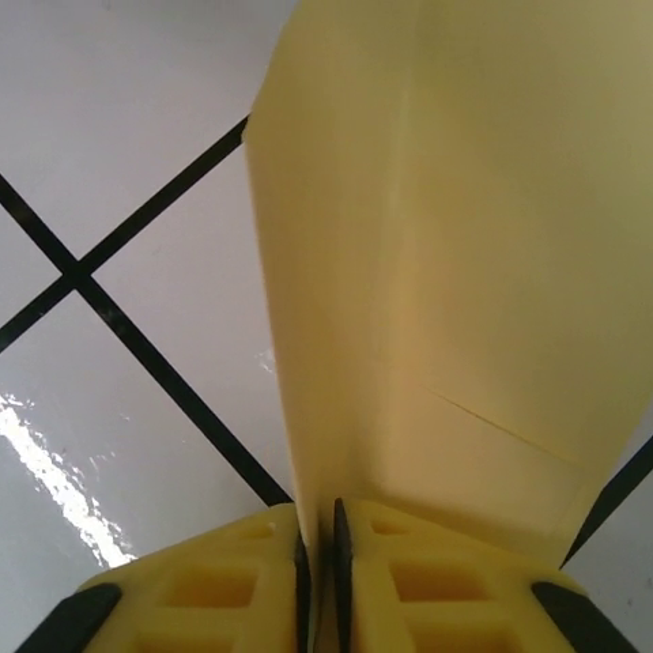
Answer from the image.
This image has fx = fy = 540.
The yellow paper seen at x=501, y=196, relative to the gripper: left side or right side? Right, no doubt.
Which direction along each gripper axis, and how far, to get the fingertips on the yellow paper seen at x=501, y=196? It's 1.3 inches to the right, 2.0 inches up and 1.3 inches forward.
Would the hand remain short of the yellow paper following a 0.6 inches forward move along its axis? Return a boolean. True
